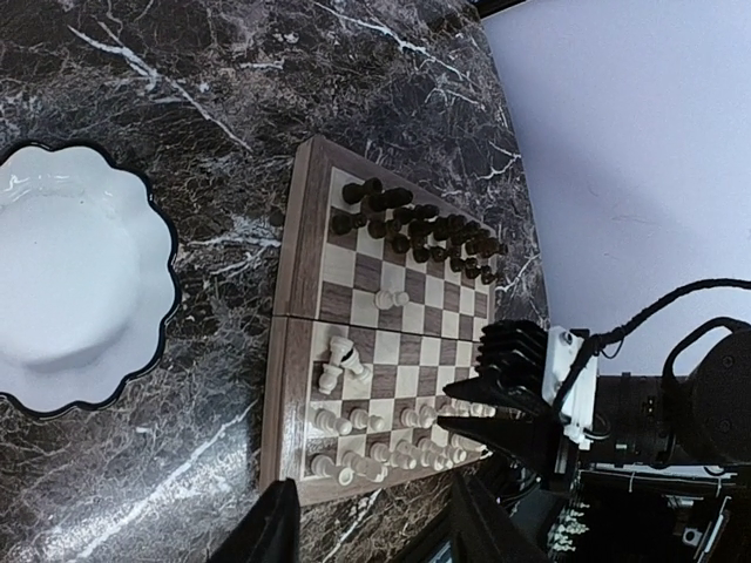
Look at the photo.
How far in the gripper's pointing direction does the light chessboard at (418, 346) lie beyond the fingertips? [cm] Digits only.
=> 25.2
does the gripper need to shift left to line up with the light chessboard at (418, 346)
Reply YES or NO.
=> NO
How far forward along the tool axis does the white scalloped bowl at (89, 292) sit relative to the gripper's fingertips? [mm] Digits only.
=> 112
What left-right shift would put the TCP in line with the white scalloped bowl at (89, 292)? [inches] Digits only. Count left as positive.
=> +6.4
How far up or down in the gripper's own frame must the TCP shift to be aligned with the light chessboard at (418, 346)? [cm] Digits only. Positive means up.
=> -11.7
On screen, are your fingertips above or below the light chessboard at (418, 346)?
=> below
